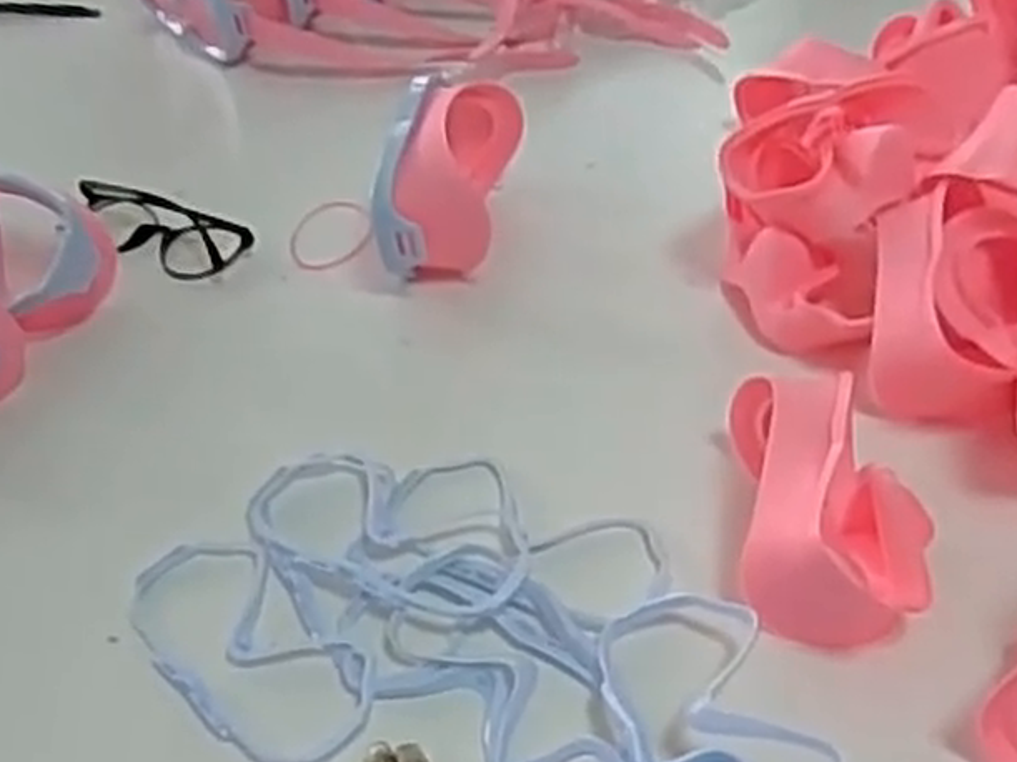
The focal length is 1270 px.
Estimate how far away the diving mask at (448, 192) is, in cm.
75.6
